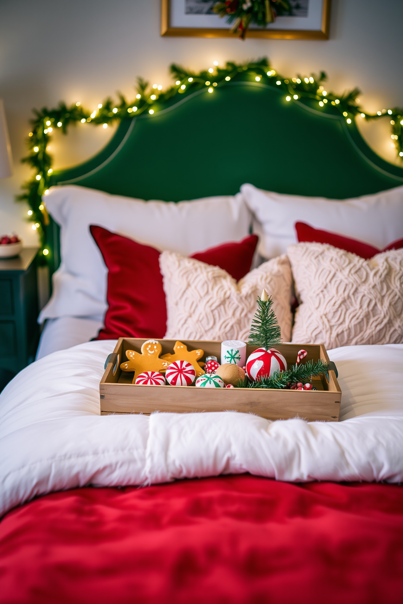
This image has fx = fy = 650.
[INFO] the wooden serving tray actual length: 45 cm
